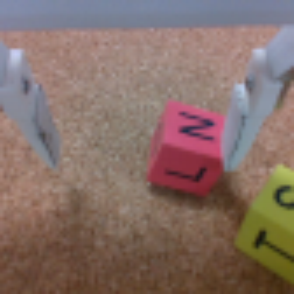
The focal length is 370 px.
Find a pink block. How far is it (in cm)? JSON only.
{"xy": [187, 152], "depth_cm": 18.2}
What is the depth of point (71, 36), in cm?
31.2
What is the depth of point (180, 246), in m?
0.188
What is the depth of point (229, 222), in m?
0.200
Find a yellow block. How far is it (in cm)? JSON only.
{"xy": [264, 232], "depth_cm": 17.0}
